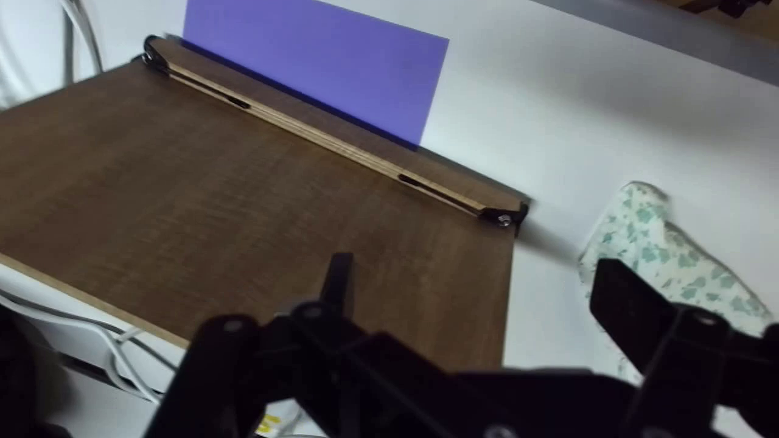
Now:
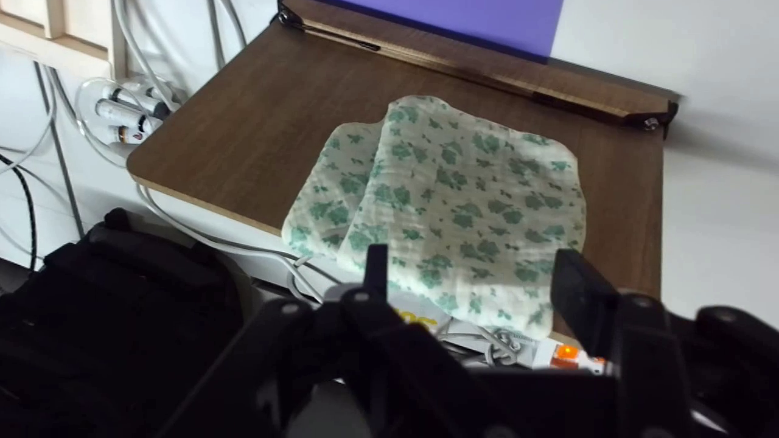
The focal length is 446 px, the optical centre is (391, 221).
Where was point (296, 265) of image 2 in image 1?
[119, 341]
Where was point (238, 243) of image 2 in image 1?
[49, 308]
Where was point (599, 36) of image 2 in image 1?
[463, 135]
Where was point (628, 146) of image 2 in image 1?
[482, 238]
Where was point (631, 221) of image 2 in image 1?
[478, 311]
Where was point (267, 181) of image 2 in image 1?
[62, 219]
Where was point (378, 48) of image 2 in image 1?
[248, 107]
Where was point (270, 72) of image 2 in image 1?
[112, 105]
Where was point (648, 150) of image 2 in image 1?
[500, 245]
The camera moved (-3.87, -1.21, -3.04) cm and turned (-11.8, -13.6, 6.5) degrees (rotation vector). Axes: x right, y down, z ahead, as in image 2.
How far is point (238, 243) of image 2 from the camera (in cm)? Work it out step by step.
In image 1: (49, 308)
Lens distortion: small
Corrected for the turn = (49, 308) rotated by (11.8, 13.6, -6.5) degrees = (204, 237)
Parallax in x = 204 - 238 = -34 px
Pixels from centre = 204 - 391 = -187 px
Depth = (focal length * move right - pixels from centre * move ahead) / parallax = (446 * (-3.87) - (-187) * (-3.04)) / (-34) = (-1726.02 - 568.48) / (-34) = -2294.5 / (-34) = 67.5 cm
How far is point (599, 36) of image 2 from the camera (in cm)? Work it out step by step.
In image 1: (463, 135)
Lens distortion: small
Corrected for the turn = (463, 135) rotated by (11.8, 13.6, -6.5) degrees = (570, 8)
Parallax in x = 570 - 599 = -29 px
Pixels from centre = 570 - 391 = 179 px
Depth = (focal length * move right - pixels from centre * move ahead) / parallax = (446 * (-3.87) - 179 * (-3.04)) / (-29) = (-1726.02 - (-544.16)) / (-29) = -1181.86 / (-29) = 40.8 cm
